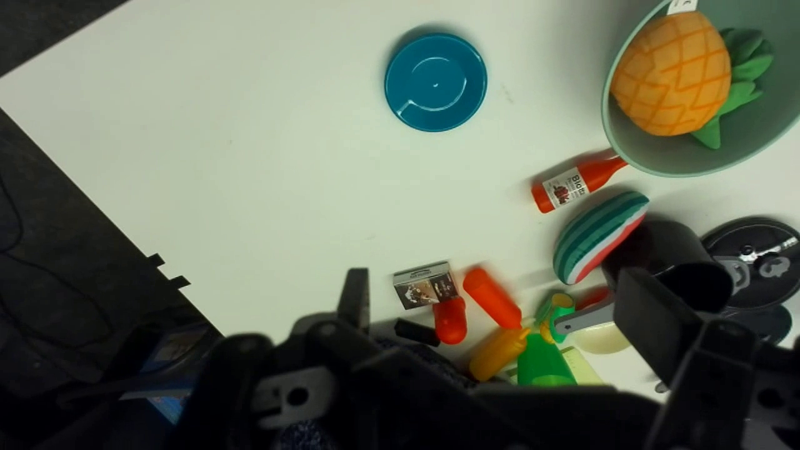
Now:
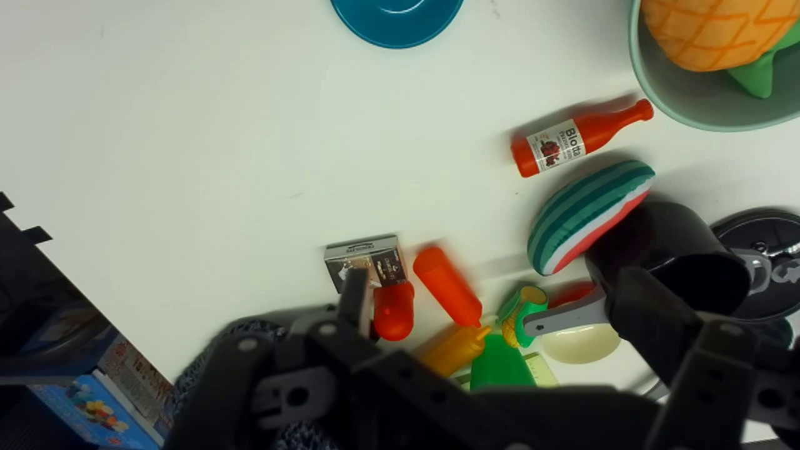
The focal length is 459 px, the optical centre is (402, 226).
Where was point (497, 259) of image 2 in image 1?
[530, 274]
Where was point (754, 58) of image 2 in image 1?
[698, 127]
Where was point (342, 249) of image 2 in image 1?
[406, 275]
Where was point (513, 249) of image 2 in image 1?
[542, 266]
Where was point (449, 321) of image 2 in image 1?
[495, 325]
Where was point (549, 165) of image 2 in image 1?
[561, 203]
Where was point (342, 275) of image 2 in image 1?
[408, 295]
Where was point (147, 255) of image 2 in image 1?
[258, 290]
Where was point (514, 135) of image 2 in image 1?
[533, 181]
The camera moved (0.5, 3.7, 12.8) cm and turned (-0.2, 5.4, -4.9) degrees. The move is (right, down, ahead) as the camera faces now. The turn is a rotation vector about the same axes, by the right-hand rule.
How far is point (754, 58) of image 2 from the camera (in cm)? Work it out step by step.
In image 1: (698, 127)
Lens distortion: small
Without the rotation = (698, 127) rotated by (0.2, -5.4, 4.9) degrees = (647, 153)
Disparity in x = 647 − 754 = -107 px
Pixels from centre = 647 − 402 = 245 px
Depth = (focal length × move right − pixels from centre × move ahead) / disparity = (459 × 0.5 − 245 × 12.8) / (-107) = (229.5 − 3136) / (-107) = -2906.5 / (-107) = 27.2 cm
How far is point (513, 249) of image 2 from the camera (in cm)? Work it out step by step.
In image 1: (542, 266)
Lens distortion: small
Without the rotation = (542, 266) rotated by (0.2, -5.4, 4.9) degrees = (492, 273)
Disparity in y = 273 − 249 = 24 px
Pixels from centre = 273 − 226 = 47 px
Depth = (focal length × move down − pixels from centre × move ahead) / disparity = (459 × 3.7 − 47 × 12.8) / 24 = (1698.3 − 601.6) / 24 = 1096.7 / 24 = 45.7 cm
